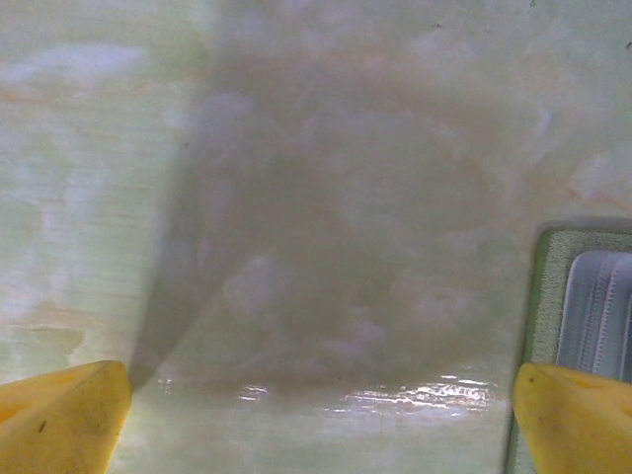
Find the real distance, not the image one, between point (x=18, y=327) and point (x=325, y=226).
roughly 0.076 metres
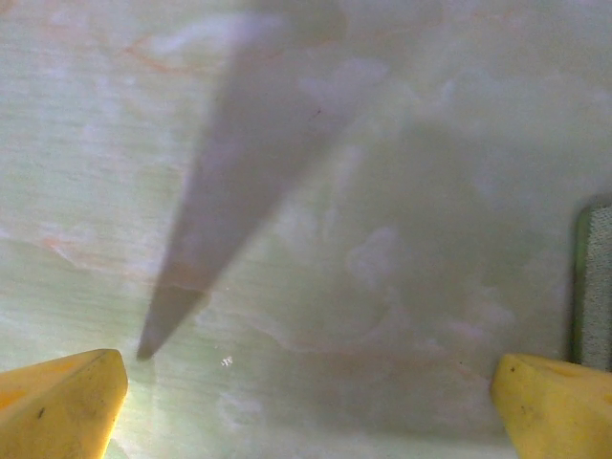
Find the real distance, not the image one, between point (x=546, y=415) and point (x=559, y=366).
roughly 0.011 metres
